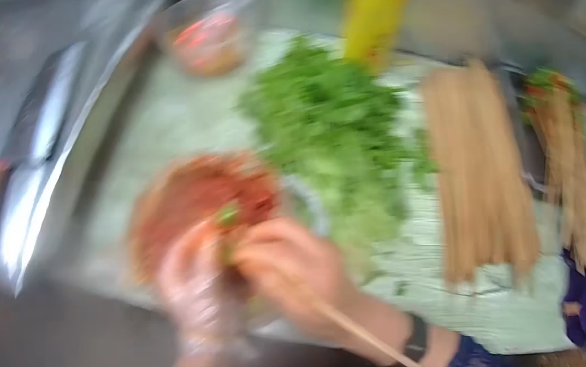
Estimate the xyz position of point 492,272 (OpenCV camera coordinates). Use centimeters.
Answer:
(29.8, 13.4, 42.3)

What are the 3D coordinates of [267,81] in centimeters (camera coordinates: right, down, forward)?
(-4.1, -16.3, 51.7)

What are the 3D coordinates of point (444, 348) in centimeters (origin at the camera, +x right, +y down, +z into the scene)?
(15.1, 16.5, 28.0)

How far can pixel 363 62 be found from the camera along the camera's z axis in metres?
0.505

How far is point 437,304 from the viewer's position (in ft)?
1.345

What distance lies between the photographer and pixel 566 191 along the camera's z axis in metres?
0.423

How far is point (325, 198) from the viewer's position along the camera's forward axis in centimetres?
43.8

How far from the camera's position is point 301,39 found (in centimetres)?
54.8

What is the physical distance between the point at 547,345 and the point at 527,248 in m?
0.173

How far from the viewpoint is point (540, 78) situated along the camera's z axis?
52.9 centimetres

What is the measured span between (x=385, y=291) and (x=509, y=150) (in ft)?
1.102

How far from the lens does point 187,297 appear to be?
0.282m

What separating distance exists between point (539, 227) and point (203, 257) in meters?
0.513

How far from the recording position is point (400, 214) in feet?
1.487

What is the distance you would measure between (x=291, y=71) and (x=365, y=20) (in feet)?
0.469

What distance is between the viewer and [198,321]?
0.278 meters

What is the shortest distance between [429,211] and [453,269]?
0.094 metres
